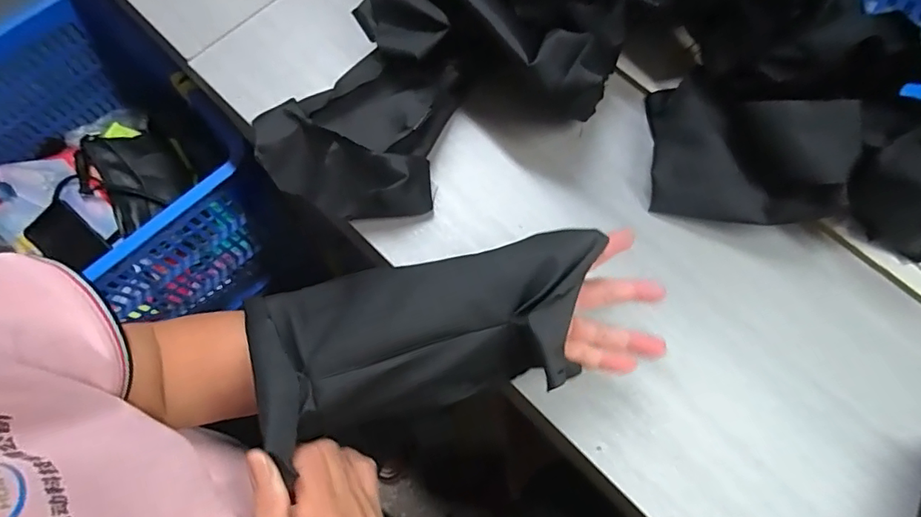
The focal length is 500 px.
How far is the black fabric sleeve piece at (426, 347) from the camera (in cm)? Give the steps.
Opposite edges: (247, 336), (606, 246)
Actual size ~ 25.7 cm
Size in pixels = sqrt((606 - 247)**2 + (336 - 246)**2) = 370 px
Depth = focal length * actual size / size in pixels = 500 * 25.7 / 370 = 34.7 cm
